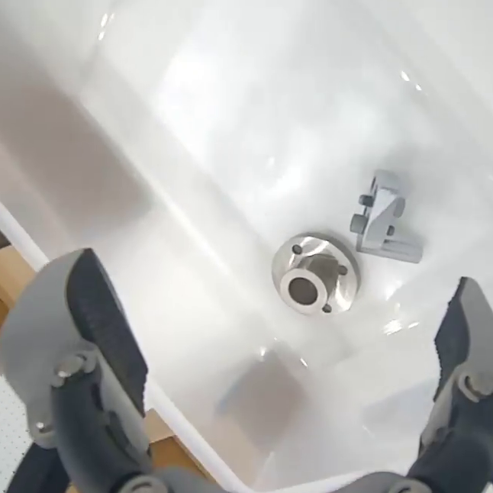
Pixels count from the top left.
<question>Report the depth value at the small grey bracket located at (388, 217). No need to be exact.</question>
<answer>roughly 182 mm</answer>
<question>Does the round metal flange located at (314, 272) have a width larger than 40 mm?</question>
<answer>yes</answer>
